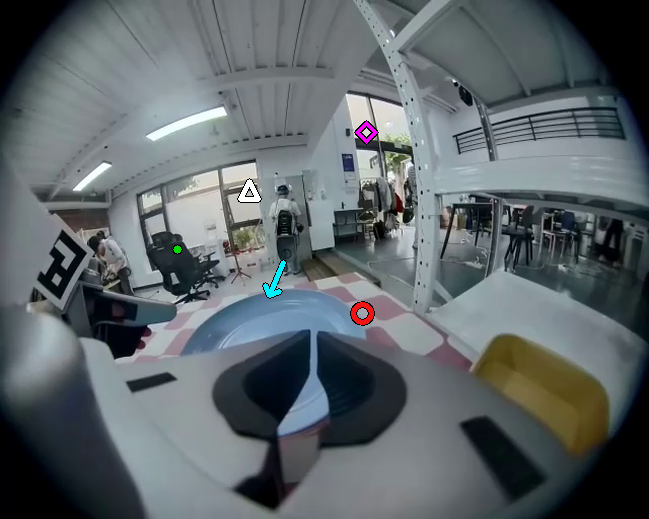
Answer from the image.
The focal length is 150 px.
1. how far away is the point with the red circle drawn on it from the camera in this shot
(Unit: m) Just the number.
0.29
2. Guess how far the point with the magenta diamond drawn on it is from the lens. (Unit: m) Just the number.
3.64
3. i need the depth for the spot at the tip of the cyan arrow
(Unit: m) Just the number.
0.28
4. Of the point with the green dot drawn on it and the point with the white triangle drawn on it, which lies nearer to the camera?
point with the green dot drawn on it
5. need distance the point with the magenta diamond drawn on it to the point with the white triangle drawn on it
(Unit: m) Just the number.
3.73
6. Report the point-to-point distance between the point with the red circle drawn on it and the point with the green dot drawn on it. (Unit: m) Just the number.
2.24
